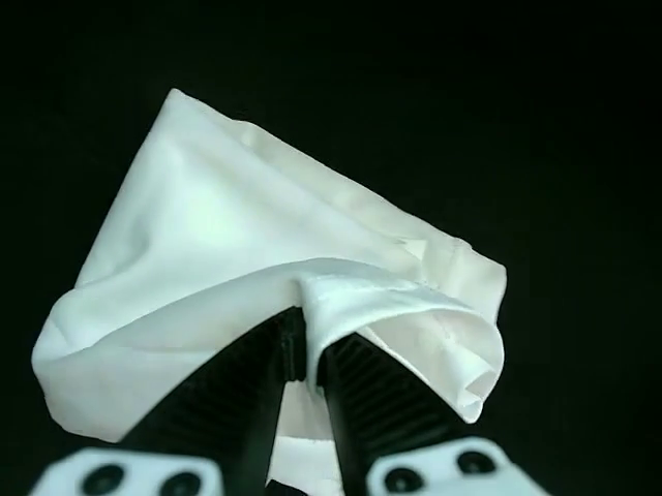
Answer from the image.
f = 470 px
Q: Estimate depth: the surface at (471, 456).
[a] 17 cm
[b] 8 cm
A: b
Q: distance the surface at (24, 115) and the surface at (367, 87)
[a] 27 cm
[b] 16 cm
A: b
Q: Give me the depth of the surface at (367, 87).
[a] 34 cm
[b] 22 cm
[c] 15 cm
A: b
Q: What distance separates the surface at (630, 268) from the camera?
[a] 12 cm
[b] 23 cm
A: b
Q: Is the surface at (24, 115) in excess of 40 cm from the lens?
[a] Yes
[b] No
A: b
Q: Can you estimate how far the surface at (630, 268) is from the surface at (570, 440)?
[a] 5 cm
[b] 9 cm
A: b
